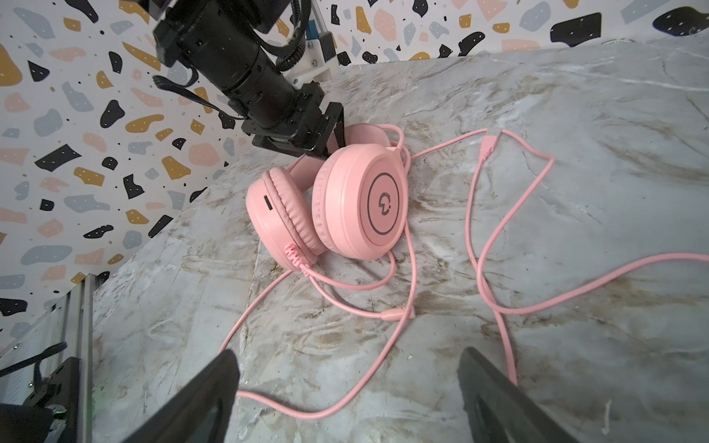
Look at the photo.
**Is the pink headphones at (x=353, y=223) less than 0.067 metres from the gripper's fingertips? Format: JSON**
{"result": false}

